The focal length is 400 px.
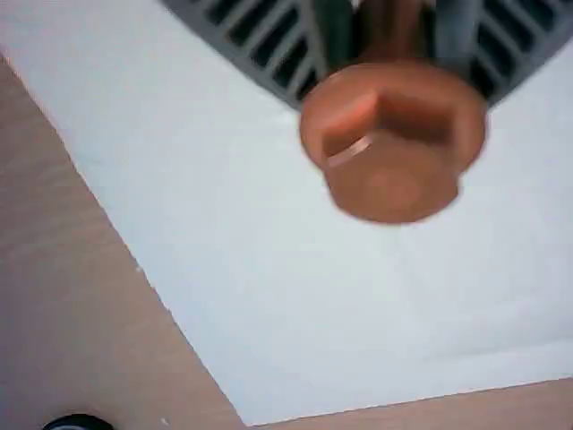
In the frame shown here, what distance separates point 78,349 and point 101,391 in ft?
0.09

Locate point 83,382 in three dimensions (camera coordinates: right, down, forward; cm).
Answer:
(-11.2, 9.3, 22.5)

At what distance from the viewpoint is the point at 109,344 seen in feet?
0.73

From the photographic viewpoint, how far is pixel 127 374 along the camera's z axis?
0.23 metres

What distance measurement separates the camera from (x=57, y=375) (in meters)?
0.22

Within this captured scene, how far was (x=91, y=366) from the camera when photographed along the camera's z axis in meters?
0.23

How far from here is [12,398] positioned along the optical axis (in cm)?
21.4

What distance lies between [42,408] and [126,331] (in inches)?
2.50

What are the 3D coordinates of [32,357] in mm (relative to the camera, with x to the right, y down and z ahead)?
(-138, 78, 221)

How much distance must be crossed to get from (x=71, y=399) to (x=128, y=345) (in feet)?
0.14

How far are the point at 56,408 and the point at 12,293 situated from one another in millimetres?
69

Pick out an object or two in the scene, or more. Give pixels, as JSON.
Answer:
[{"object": "copper-coloured hex-head metal bolt", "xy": [393, 148]}]

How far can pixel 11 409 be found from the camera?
0.21 metres

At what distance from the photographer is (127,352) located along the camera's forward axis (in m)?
0.22

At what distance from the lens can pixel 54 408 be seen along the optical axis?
0.728ft
